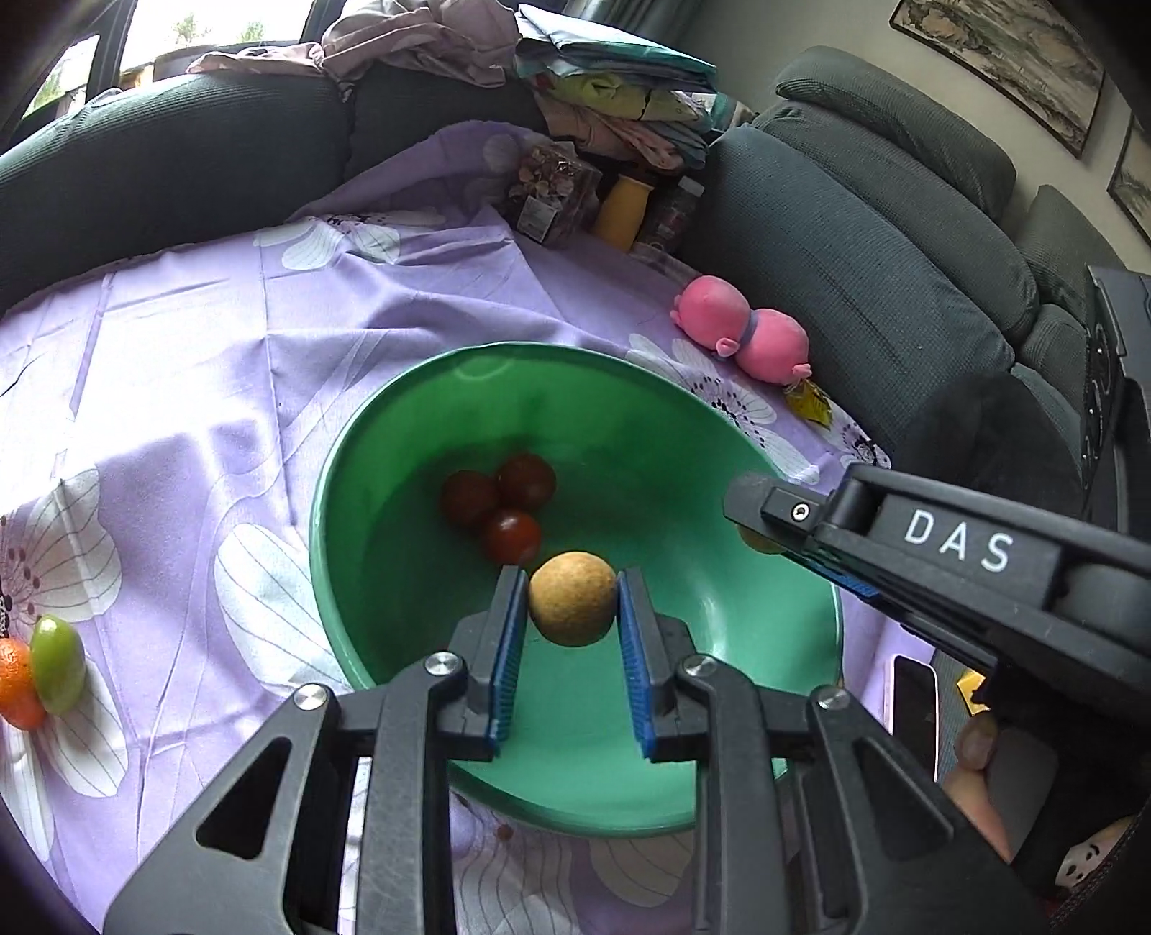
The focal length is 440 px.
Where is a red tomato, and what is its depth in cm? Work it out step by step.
Pixel: (513, 537)
Edges: (482, 537), (541, 537)
Size in the image = 541 − 482 = 59 px
True size ≈ 2.7 cm
Distance from the camera = focal length × true size / size in the image = 440 × 2.7 / 59 = 20.1 cm
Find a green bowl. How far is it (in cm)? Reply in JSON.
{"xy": [645, 459], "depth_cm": 24.4}
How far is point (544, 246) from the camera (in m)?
0.495
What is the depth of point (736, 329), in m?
0.457
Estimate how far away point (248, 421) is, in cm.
19.3
